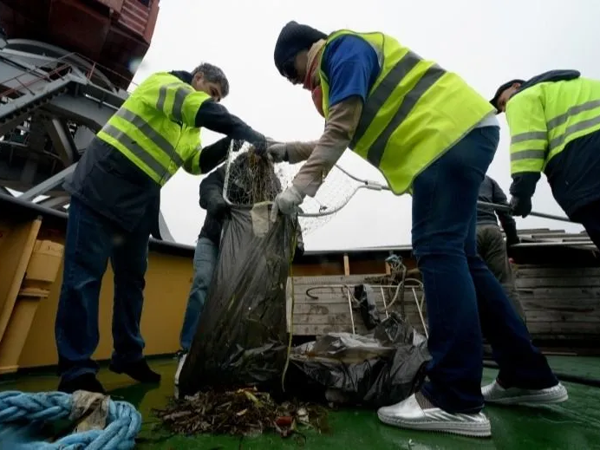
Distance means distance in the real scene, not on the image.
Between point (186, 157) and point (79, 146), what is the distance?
9395mm

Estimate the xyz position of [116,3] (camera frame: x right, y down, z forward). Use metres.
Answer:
(-4.76, -5.76, 8.96)

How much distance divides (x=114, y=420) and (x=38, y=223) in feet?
5.12

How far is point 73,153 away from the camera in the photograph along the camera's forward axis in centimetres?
867

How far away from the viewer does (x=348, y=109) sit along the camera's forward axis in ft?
3.93

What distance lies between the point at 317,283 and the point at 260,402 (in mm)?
2342

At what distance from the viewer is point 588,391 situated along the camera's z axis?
1.68 metres

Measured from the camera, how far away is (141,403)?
4.69 feet

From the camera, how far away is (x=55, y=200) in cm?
821

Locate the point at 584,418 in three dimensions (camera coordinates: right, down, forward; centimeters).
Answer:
(103, 70, 126)

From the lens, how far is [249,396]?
47.1 inches

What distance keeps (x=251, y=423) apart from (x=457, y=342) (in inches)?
27.6

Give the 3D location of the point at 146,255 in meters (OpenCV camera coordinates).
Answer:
(-0.89, 0.18, 2.00)

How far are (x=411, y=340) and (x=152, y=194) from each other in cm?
153

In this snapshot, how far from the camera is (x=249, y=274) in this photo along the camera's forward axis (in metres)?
1.41

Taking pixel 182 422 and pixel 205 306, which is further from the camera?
pixel 205 306

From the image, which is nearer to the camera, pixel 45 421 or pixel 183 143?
pixel 45 421

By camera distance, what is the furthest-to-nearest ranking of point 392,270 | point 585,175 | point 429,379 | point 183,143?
point 392,270, point 183,143, point 585,175, point 429,379

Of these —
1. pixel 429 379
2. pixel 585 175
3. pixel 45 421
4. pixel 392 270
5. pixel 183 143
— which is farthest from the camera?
pixel 392 270

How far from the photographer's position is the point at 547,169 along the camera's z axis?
5.24 feet

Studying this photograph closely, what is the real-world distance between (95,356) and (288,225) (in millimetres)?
1979

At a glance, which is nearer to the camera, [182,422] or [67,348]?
[182,422]

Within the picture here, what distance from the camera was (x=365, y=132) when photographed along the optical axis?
1326 mm
